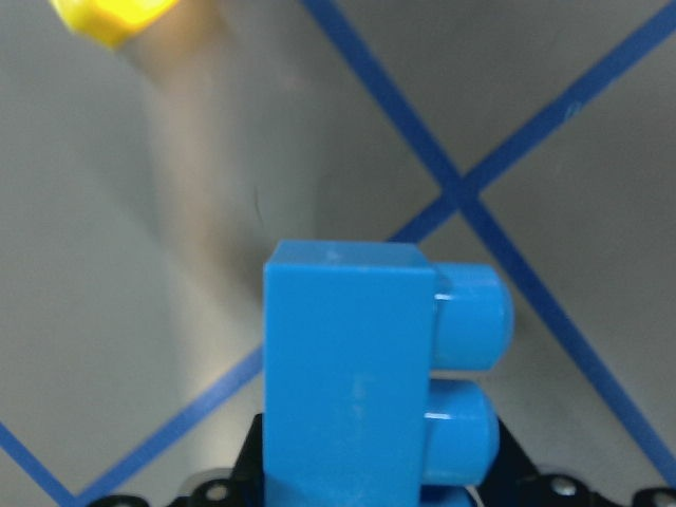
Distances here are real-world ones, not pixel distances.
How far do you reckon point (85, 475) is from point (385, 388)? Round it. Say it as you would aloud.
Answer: Twenty centimetres.
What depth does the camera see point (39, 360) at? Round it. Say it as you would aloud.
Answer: Twenty-three centimetres.
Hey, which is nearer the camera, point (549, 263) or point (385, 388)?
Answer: Point (385, 388).
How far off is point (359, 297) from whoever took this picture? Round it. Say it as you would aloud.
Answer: Eleven centimetres.
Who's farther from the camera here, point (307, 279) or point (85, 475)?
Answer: Point (85, 475).
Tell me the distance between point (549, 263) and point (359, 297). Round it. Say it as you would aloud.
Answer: Twelve centimetres.
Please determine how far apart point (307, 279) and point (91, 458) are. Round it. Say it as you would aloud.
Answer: Twenty centimetres.
